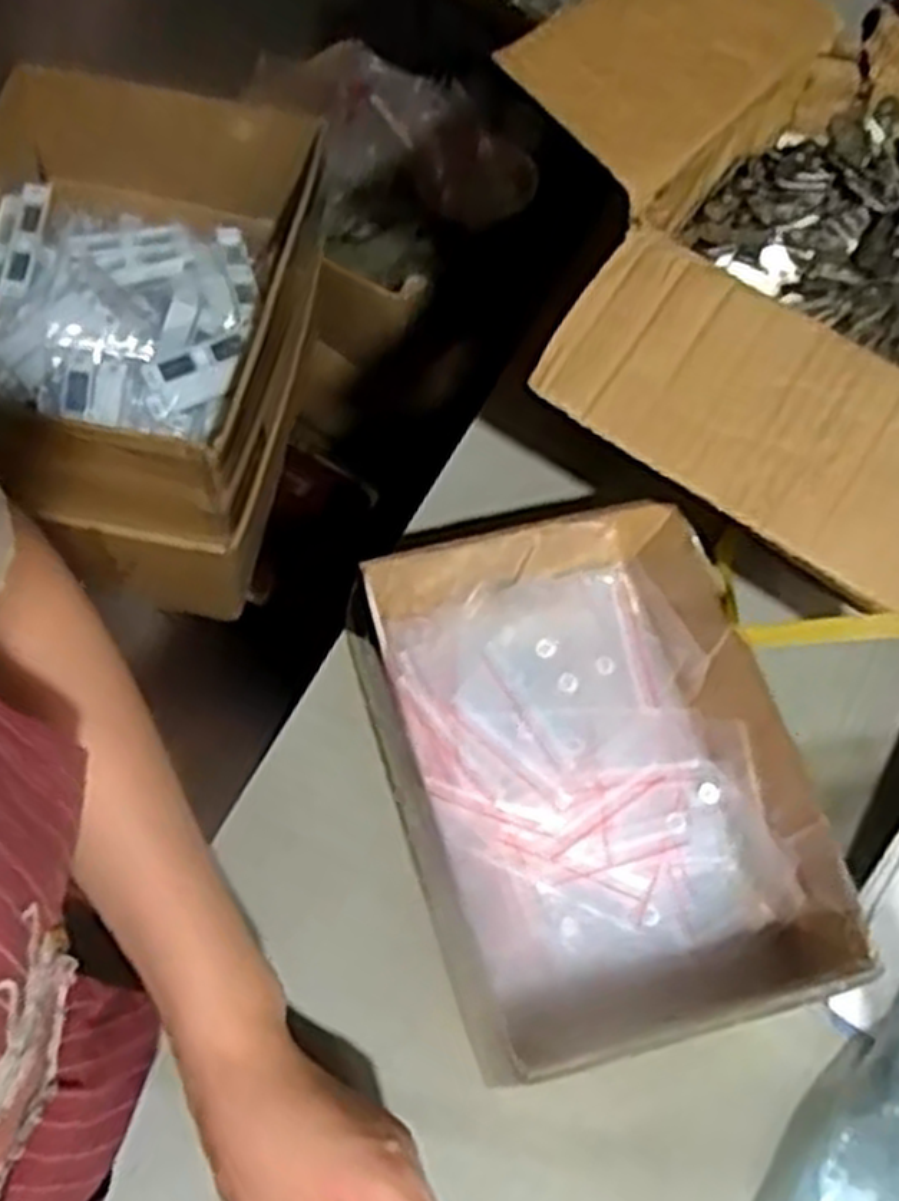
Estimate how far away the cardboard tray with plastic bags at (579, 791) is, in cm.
56.1
